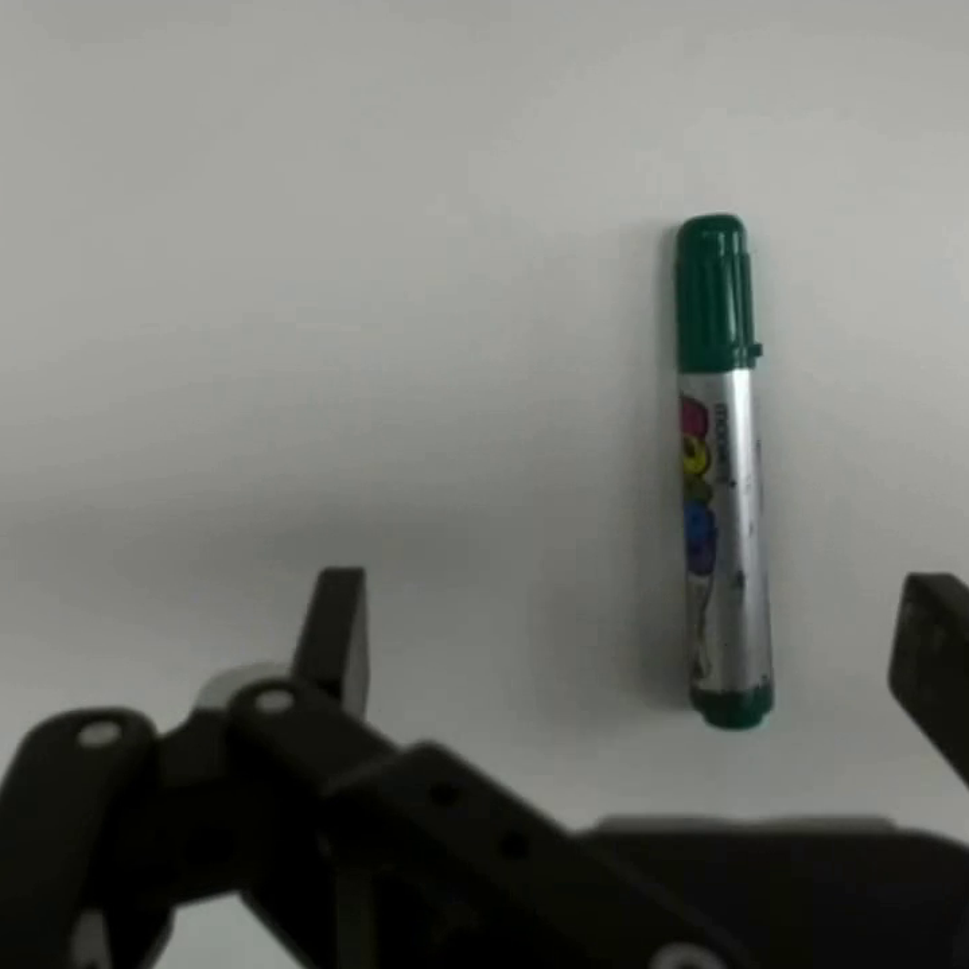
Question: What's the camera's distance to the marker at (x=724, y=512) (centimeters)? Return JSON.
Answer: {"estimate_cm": 22.1}

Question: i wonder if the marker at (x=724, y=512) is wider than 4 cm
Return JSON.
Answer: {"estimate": false}

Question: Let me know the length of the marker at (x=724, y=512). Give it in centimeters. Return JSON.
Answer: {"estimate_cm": 11.6}

